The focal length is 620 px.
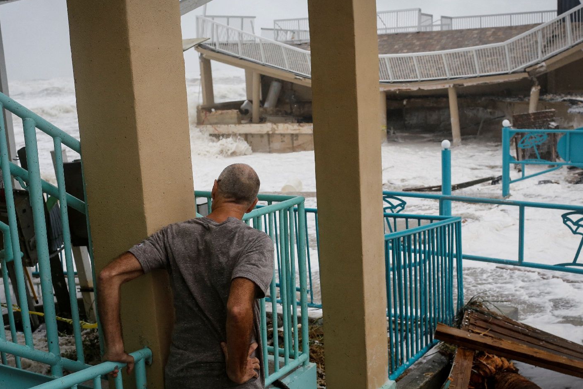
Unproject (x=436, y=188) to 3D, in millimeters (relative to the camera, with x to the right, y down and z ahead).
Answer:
(3130, -129, 13361)

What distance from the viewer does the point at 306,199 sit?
13.4m

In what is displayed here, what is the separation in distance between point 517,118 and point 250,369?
1330 centimetres

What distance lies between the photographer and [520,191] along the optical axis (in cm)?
1257

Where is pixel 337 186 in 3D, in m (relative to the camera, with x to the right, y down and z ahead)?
(0.27, -0.04, 3.60)

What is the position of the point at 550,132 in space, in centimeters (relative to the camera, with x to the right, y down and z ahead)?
(465, -111, 1110)

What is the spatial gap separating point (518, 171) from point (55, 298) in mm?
11771

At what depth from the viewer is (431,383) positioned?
461 centimetres

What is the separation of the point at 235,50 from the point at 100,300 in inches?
817

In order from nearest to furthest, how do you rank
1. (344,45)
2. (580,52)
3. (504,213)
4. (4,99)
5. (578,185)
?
(4,99) → (344,45) → (504,213) → (578,185) → (580,52)

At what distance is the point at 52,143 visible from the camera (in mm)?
25680

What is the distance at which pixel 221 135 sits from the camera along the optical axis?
75.4 ft

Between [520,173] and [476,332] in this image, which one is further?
[520,173]

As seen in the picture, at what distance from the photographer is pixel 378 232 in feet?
12.4

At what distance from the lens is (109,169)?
2.69m

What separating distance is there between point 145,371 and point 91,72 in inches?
51.9

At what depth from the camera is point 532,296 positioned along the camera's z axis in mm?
6710

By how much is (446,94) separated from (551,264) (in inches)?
682

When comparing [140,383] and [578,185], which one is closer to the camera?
[140,383]

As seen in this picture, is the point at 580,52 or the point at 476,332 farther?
the point at 580,52

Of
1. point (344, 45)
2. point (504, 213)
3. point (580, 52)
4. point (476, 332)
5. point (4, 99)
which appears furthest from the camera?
point (580, 52)

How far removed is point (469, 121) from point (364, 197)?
2124 cm

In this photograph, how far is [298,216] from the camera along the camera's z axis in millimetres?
3767
